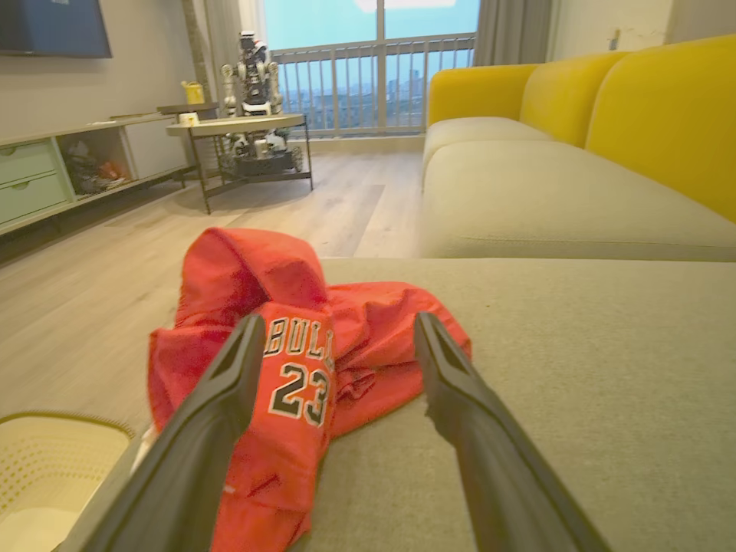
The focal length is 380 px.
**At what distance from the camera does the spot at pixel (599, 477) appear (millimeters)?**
~230 mm

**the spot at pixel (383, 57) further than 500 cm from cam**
no

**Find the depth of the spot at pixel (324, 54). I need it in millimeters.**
~3001 mm

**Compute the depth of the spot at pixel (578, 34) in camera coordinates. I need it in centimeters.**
~209.5 cm

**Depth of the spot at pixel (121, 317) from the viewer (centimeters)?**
~106.2 cm

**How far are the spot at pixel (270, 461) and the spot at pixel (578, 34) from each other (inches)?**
~105.5 in

